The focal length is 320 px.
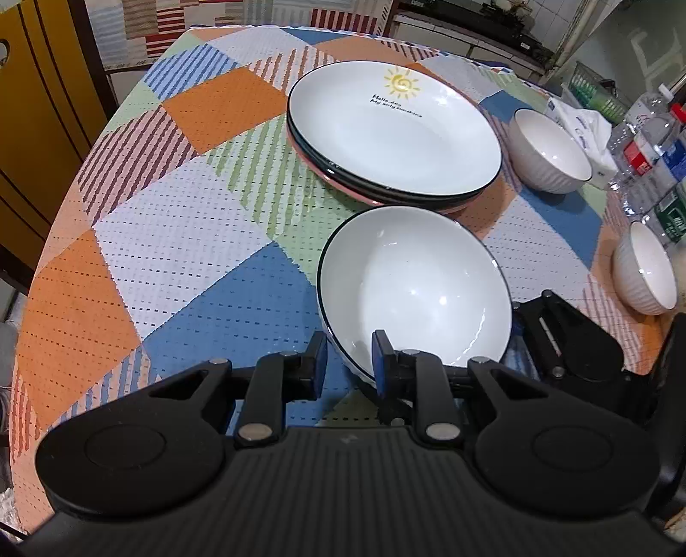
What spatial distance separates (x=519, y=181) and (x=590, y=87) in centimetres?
32.7

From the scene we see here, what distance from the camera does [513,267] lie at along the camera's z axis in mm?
271

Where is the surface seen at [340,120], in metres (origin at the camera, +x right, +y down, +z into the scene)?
(-0.006, -0.139, 0.285)

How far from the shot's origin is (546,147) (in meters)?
0.333

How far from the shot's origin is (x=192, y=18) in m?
0.863

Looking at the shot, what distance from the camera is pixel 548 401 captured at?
0.204 feet

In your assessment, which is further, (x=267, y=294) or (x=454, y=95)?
(x=454, y=95)

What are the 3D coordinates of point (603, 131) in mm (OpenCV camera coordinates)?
(388, -202, 335)

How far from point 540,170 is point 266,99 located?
1.015 feet

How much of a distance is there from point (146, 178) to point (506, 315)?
30.9cm

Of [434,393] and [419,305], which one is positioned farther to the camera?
[419,305]

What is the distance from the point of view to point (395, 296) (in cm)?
19.9

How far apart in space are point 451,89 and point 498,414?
13.56 inches

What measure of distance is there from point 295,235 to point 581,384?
220 mm

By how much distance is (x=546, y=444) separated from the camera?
0.049 m

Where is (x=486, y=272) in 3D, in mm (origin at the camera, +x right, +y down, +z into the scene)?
(89, 5, 191)

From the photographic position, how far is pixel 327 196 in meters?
0.268

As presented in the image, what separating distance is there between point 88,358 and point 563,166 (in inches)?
20.56

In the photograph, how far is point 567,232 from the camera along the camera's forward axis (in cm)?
31.2

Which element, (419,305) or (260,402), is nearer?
(260,402)

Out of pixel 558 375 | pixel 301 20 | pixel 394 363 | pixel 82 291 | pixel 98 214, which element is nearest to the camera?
pixel 394 363

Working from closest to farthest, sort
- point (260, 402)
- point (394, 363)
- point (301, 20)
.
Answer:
point (260, 402)
point (394, 363)
point (301, 20)

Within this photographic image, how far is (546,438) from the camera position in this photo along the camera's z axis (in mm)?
50
